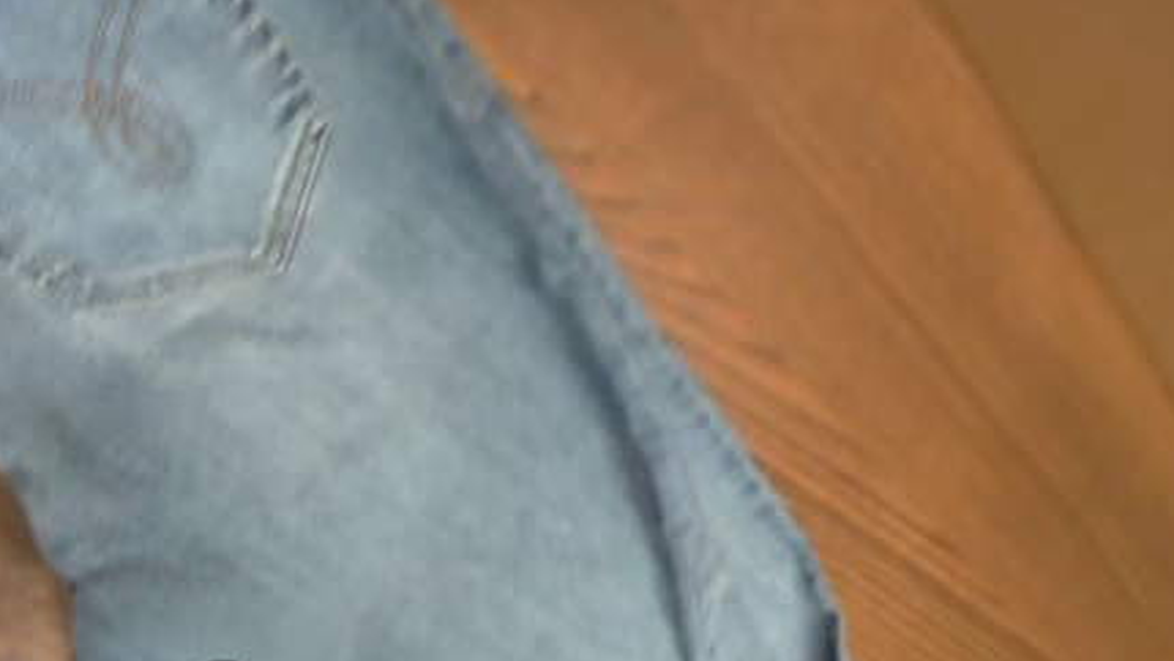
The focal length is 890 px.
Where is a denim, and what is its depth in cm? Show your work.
Position in the image: (217, 269)
Edge pixels: (75, 594), (594, 235)
Size in pixels = √((594 - 75)² + (594 - 235)²) = 631 px
Actual size ≈ 23.9 cm
Distance = focal length · actual size / size in pixels = 890 · 23.9 / 631 = 33.7 cm
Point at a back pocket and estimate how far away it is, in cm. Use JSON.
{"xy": [66, 99], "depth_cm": 28.8}
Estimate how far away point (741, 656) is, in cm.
45.9
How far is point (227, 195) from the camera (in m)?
0.316
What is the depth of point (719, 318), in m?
0.449
